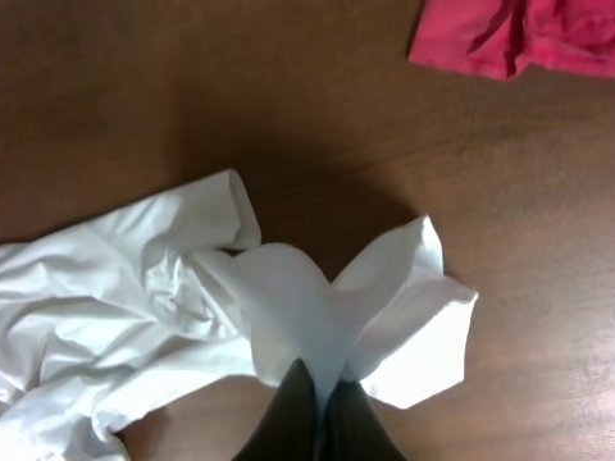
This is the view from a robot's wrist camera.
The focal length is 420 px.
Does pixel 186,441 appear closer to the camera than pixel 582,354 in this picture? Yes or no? no
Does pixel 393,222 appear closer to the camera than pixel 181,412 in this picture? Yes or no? yes
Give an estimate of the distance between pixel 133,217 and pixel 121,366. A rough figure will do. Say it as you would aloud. fifteen centimetres
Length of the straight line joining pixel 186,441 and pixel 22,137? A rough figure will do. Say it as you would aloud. thirty-six centimetres
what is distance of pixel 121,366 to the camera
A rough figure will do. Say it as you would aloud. forty-two centimetres
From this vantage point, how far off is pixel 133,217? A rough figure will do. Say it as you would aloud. forty centimetres
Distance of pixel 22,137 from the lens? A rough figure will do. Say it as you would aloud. forty-four centimetres
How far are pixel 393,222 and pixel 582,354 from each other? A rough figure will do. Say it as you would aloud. nineteen centimetres
